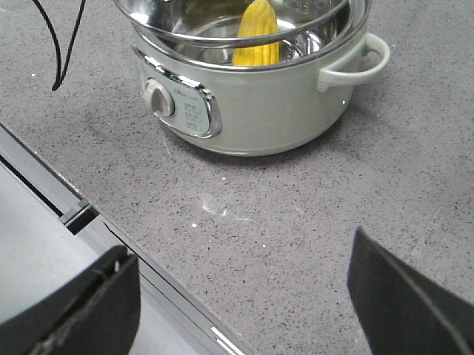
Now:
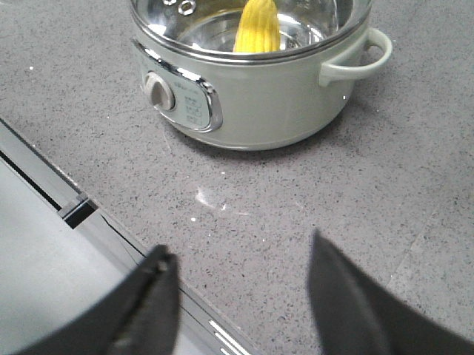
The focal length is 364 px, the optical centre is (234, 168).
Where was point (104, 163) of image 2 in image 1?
[105, 169]
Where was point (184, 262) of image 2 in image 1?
[185, 268]
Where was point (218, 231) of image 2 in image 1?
[219, 237]
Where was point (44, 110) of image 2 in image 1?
[45, 117]
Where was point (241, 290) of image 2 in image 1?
[242, 296]
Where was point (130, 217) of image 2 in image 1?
[131, 223]
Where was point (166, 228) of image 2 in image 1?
[167, 234]
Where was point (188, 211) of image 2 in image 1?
[189, 217]
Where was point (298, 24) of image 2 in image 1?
[298, 30]
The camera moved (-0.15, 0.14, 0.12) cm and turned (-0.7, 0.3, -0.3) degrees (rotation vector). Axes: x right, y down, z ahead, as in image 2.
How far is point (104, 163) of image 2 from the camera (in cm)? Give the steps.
In image 1: (105, 169)
Lens distortion: small
Corrected for the turn = (105, 169) rotated by (0.7, -0.3, 0.3) degrees = (103, 164)
Shift in x = 103 - 104 = -1 px, too small to triangulate
Estimated depth ~ 41.0 cm
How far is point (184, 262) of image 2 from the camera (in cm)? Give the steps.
In image 1: (185, 268)
Lens distortion: small
Corrected for the turn = (185, 268) rotated by (0.7, -0.3, 0.3) degrees = (183, 263)
Shift in x = 183 - 184 = -1 px, too small to triangulate
Estimated depth ~ 34.0 cm
